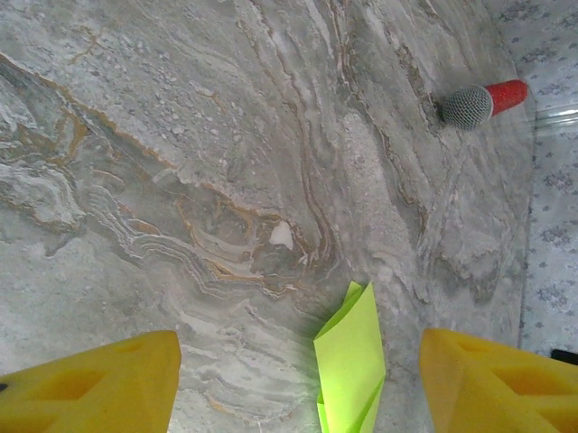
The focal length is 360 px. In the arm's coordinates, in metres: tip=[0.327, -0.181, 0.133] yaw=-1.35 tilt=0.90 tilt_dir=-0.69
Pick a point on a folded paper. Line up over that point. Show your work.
Folded paper: at (352, 360)
Where the gripper would land: (133, 296)
Gap right in the image ~ 0.166 m
Gap up in the image ~ -0.069 m
Image right, in the arm's axes = (cos(yaw), sin(yaw)) = (cos(-1.35), sin(-1.35)) = (0.219, -0.976)
Image up, in the arm's axes = (-sin(yaw), cos(yaw)) = (0.976, 0.219)
Move = gap right * image right + gap up * image up = 0.166 * (0.219, -0.976) + (-0.069) * (0.976, 0.219) = (-0.031, -0.177) m
Goal = tip + move = (0.327, -0.181) + (-0.031, -0.177) = (0.296, -0.358) m
Length of the move = sqrt((-0.031)**2 + (-0.177)**2) = 0.180 m
Lined up to begin with (within 0.02 m)? 0.180 >= 0.02, so no
